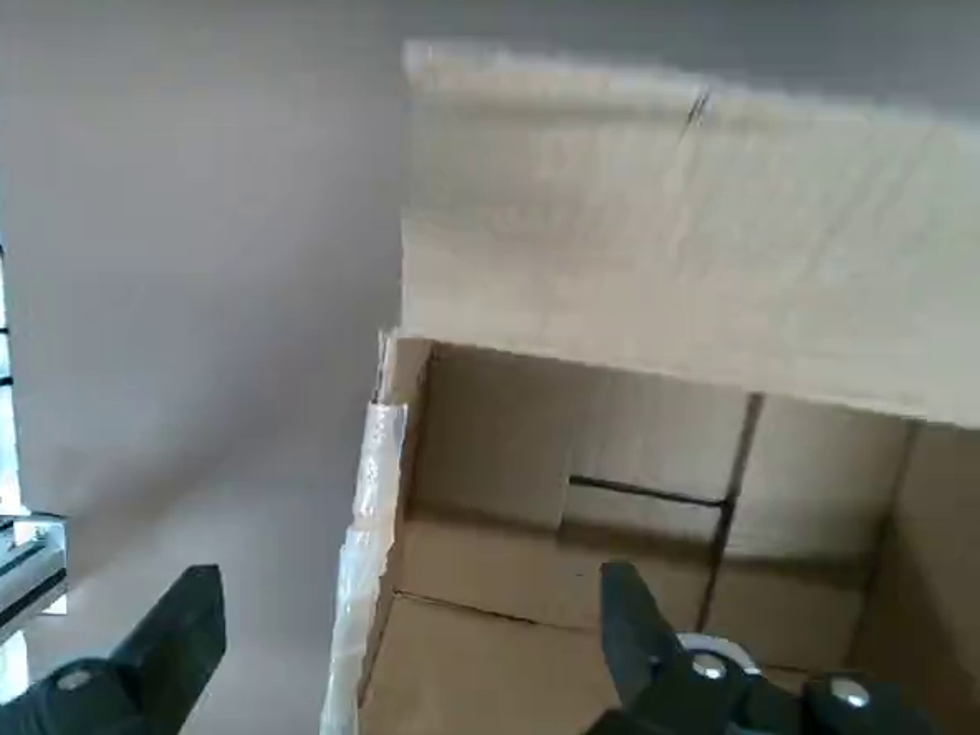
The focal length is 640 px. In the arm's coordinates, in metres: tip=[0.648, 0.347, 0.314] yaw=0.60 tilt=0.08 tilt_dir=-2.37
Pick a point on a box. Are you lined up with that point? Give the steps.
Box: pixel (679, 346)
Spot straight below the gripper: (476, 361)
Error right in the image ≈ 0.080 m
Error up in the image ≈ 0.043 m
Image right, in the arm's axes = (cos(yaw), sin(yaw)) = (cos(0.60), sin(0.60)) = (0.825, 0.565)
Image up, in the arm's axes = (-sin(yaw), cos(yaw)) = (-0.565, 0.825)
Move = error right × image right + error up × image up = 0.080 × (0.825, 0.565) + 0.043 × (-0.565, 0.825) = (0.042, 0.081) m
New position = tip + move = (0.648, 0.347) + (0.042, 0.081) = (0.690, 0.428) m
Length of the move = √(0.042² + 0.081²) = 0.091 m
Lined up (within 0.02 m)? 0.091 ≥ 0.02, so no
